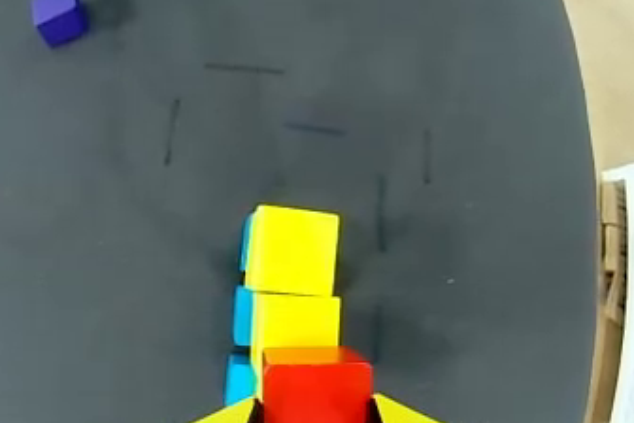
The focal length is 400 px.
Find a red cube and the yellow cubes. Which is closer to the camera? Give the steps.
Red cube: pixel (314, 405), depth ~ 10.3 cm
Yellow cubes: pixel (293, 248), depth ~ 14.1 cm
Compare the depths: 10.3 < 14.1
Answer: red cube
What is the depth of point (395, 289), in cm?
24.4
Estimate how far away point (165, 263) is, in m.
0.211
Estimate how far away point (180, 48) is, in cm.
21.7
